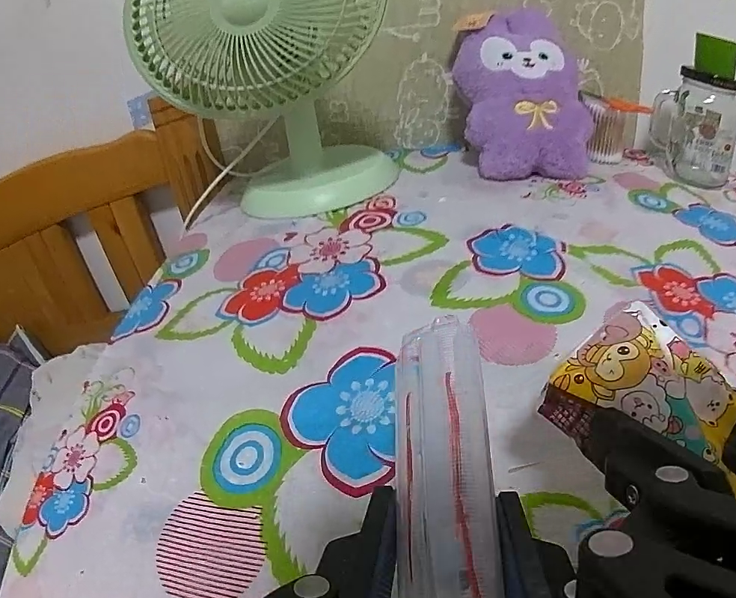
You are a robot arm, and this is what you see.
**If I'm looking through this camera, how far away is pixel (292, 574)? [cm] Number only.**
16.2

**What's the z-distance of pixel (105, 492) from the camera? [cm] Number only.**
21.0

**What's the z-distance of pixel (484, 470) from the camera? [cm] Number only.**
9.8

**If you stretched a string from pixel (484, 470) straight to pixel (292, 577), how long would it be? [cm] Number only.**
11.3

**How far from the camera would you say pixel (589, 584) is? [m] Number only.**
0.051

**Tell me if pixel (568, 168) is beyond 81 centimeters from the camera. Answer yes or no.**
no

